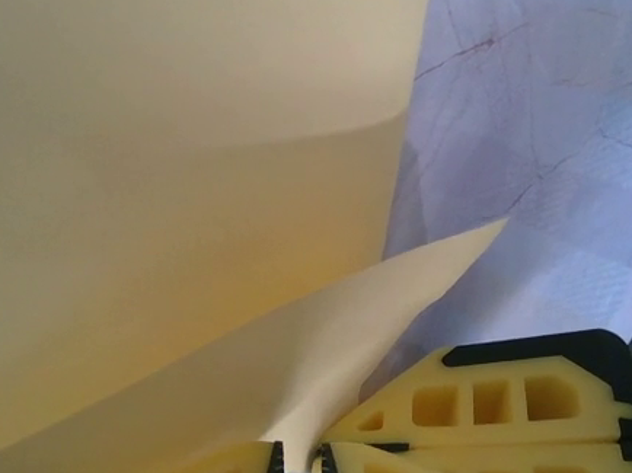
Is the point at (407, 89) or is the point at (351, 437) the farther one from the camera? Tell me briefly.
The point at (351, 437), I'd say.

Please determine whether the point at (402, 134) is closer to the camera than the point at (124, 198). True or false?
false

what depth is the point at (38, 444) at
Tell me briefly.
Its depth is about 2.6 inches.

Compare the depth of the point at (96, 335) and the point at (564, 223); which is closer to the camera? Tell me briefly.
It looks like the point at (96, 335) is nearer.

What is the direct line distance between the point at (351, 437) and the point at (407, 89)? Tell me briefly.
It comes to 2.9 inches.

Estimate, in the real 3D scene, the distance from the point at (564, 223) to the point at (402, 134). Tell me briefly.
Straight line: 4.3 inches.

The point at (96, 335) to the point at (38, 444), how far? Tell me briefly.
The distance is about 0.6 inches.

